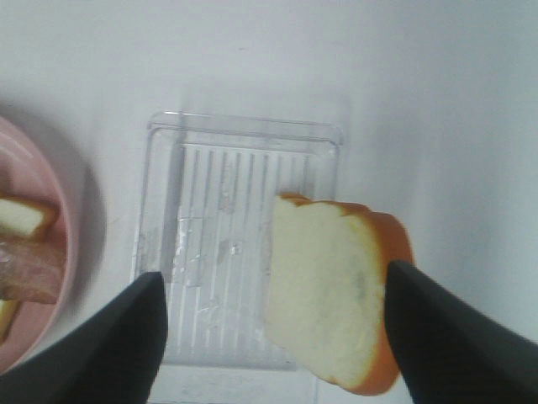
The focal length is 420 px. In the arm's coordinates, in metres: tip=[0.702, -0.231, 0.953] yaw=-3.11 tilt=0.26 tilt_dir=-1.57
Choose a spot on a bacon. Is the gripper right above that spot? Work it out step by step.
Bacon: at (30, 264)
Going straight down, the gripper lands at: (260, 198)
Gap right in the picture ≈ -0.162 m
Gap up in the picture ≈ -0.042 m
Picture right, in the arm's axes = (cos(yaw), sin(yaw)) = (cos(-3.11), sin(-3.11)) = (-1.000, -0.032)
Picture up, in the arm's axes = (-sin(yaw), cos(yaw)) = (0.032, -1.000)
Move = gap right × picture right + gap up × picture up = -0.162 × (-1.000, -0.032) + (-0.042) × (0.032, -1.000) = (0.161, 0.047) m
New position = tip + move = (0.702, -0.231) + (0.161, 0.047) = (0.863, -0.184) m
Length of the move = √(0.161² + 0.047²) = 0.168 m
Lined up (within 0.02 m)? 0.168 ≥ 0.02, so no
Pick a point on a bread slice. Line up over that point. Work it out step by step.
Bread slice: at (334, 248)
Going straight down, the gripper lands at: (260, 198)
Gap right in the picture ≈ 0.042 m
Gap up in the picture ≈ -0.016 m
Picture right, in the arm's axes = (cos(yaw), sin(yaw)) = (cos(-3.11), sin(-3.11)) = (-1.000, -0.032)
Picture up, in the arm's axes = (-sin(yaw), cos(yaw)) = (0.032, -1.000)
Move = gap right × picture right + gap up × picture up = 0.042 × (-1.000, -0.032) + (-0.016) × (0.032, -1.000) = (-0.043, 0.015) m
New position = tip + move = (0.702, -0.231) + (-0.043, 0.015) = (0.659, -0.216) m
Length of the move = √((-0.043)² + 0.015²) = 0.046 m
Lined up already (within 0.02 m)? 0.046 ≥ 0.02, so no
